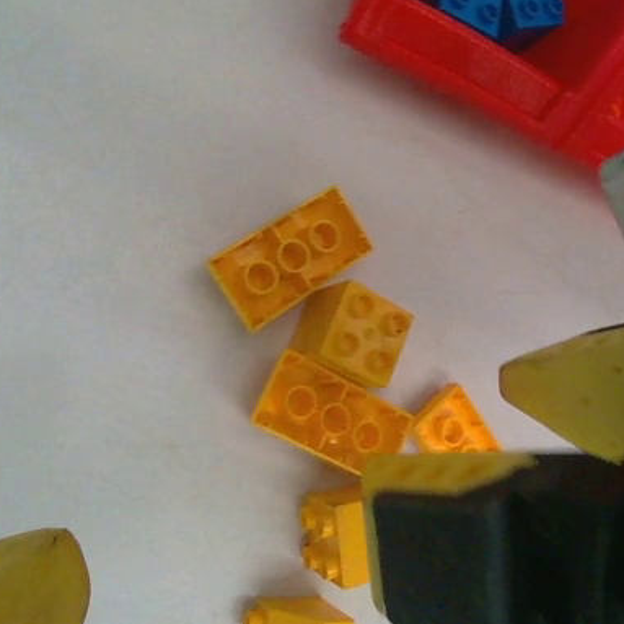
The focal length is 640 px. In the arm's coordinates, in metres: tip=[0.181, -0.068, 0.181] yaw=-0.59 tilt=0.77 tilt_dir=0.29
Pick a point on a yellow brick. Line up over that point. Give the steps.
Yellow brick: at (271, 269)
Spot straight below the gripper: (164, 462)
Offset right in the picture ~ 0.032 m
Offset up in the picture ~ 0.072 m
Picture right, in the arm's axes = (cos(yaw), sin(yaw)) = (cos(-0.59), sin(-0.59)) = (0.831, -0.556)
Picture up, in the arm's axes = (-sin(yaw), cos(yaw)) = (0.556, 0.831)
Move = offset right * picture right + offset up * picture up = 0.032 * (0.831, -0.556) + 0.072 * (0.556, 0.831) = (0.067, 0.042) m
New position = tip + move = (0.181, -0.068) + (0.067, 0.042) = (0.248, -0.026) m
Distance to move = sqrt(0.067**2 + 0.042**2) = 0.079 m
Lined up already (within 0.02 m)? 0.079 >= 0.02, so no
